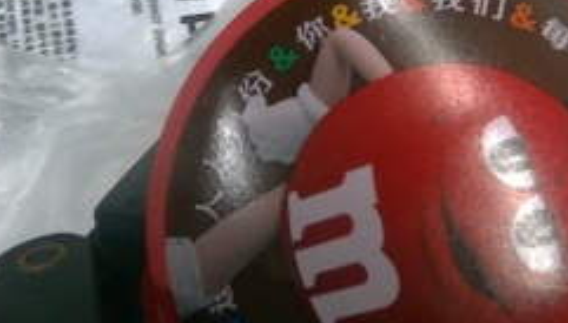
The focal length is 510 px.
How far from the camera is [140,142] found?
16.7 centimetres

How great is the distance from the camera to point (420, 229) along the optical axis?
0.05m

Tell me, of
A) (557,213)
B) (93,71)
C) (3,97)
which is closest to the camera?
(557,213)

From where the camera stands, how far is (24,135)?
17.7 cm

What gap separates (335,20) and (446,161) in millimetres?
19

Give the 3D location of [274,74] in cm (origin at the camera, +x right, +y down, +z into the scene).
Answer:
(-0.1, -0.9, 5.5)

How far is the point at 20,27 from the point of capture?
0.679 ft

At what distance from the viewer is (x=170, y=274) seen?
0.181 feet

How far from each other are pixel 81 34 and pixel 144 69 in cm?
2.9

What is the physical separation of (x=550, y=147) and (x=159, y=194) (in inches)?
1.63

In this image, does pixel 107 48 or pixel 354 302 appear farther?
pixel 107 48

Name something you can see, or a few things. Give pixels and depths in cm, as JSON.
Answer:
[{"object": "round red candy tub", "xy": [434, 175], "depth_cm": 5.2}]

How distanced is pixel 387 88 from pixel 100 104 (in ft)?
0.47

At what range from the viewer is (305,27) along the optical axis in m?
0.06

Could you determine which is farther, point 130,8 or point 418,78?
point 130,8

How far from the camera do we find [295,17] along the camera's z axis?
55 mm

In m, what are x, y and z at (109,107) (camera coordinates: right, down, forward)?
(-0.056, -0.018, 0.176)

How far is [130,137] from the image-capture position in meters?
0.17
